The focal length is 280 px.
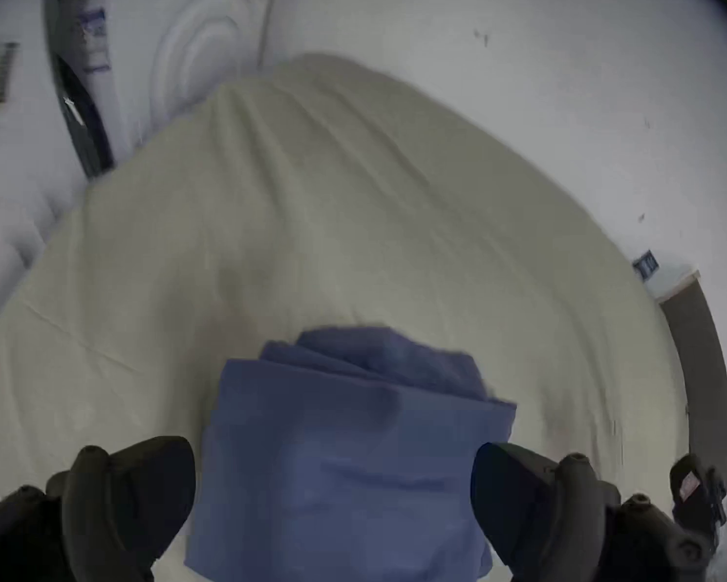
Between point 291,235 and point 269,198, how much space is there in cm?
5.1

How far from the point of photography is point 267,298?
0.678ft

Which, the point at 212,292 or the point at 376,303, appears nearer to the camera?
the point at 212,292

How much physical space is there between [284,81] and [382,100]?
0.643ft

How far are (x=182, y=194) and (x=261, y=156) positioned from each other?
0.332 feet

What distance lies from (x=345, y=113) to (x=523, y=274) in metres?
0.36

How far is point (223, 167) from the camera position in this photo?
9.89 inches

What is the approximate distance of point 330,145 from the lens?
1.078 ft

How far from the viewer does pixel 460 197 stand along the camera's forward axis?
377mm

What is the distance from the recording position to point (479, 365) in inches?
9.68

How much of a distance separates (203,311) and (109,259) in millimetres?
104

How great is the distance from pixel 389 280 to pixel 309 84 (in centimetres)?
42.7

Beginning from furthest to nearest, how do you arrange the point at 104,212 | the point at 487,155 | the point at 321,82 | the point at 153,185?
the point at 487,155, the point at 321,82, the point at 153,185, the point at 104,212

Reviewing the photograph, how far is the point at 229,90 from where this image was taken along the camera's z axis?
1.107 feet

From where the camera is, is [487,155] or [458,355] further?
[487,155]

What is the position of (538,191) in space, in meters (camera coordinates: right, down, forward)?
(0.439, -0.255, 0.586)

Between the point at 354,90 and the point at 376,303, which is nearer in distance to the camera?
the point at 376,303

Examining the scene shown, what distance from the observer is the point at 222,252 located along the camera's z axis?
21.0 centimetres

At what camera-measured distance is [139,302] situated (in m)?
0.16

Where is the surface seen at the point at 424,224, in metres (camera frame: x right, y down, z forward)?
(0.071, -0.078, 0.312)

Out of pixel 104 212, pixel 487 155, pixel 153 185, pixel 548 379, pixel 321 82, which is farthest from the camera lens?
pixel 487 155

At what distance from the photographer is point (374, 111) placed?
0.43 m

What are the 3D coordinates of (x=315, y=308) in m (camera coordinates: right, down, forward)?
(-0.038, 0.014, 0.217)
